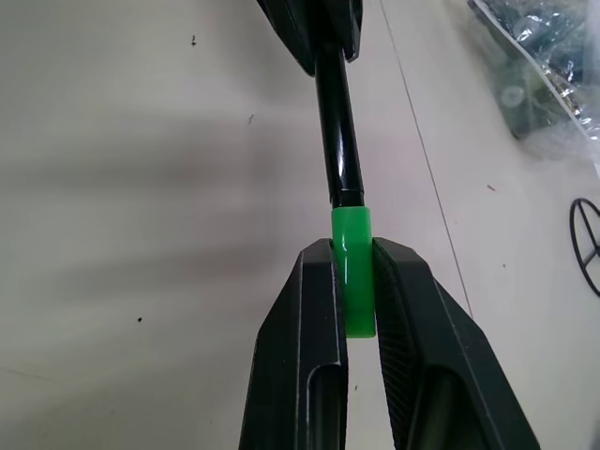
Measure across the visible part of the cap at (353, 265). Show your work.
Physical span ≈ 3.3 cm
Edge pixels: (350, 207), (358, 336)
Span in pixels = √((358 − 350)² + (336 − 207)²) = 129 px
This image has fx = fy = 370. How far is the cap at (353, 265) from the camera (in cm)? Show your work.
Depth = focal length × physical span ÷ span in pixels = 370 × 3.3 ÷ 129 = 9.5 cm
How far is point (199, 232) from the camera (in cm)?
17.9
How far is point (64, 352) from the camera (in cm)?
13.5
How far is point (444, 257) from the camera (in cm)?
30.1
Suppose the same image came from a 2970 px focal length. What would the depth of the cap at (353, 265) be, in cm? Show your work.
Depth = focal length × physical span ÷ span in pixels = 2970 × 3.3 ÷ 129 = 76.0 cm
